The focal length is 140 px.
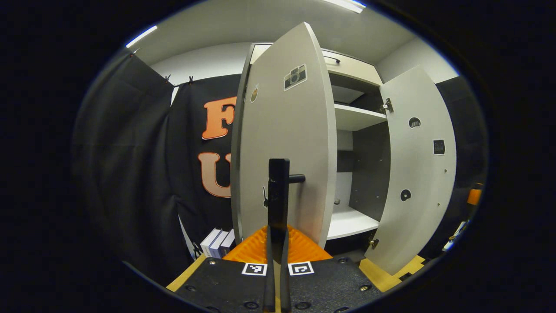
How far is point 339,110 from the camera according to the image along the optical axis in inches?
12.68

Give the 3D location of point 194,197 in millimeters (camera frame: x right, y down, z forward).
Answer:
(-544, 287, 777)

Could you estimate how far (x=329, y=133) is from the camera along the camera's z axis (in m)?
0.114

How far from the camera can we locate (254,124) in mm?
249

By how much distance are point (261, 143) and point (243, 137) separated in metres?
0.089

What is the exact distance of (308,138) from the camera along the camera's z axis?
13.6 centimetres

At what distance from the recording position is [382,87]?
0.311 m

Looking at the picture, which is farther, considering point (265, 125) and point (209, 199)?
point (209, 199)

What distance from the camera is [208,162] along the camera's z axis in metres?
0.759

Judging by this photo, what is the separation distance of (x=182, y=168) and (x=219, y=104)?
1.758ft

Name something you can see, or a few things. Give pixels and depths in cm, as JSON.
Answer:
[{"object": "shoe cabinet", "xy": [354, 117], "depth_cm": 36.2}]

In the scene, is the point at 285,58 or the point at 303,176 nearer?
the point at 303,176

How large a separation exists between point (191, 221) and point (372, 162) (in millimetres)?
1137

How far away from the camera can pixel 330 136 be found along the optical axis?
11.4cm

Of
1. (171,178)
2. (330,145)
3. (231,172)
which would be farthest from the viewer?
(171,178)

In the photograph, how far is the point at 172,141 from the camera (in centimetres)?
75.9

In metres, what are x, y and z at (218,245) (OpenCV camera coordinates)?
(-0.193, 0.328, 0.348)

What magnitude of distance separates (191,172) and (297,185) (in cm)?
86.2
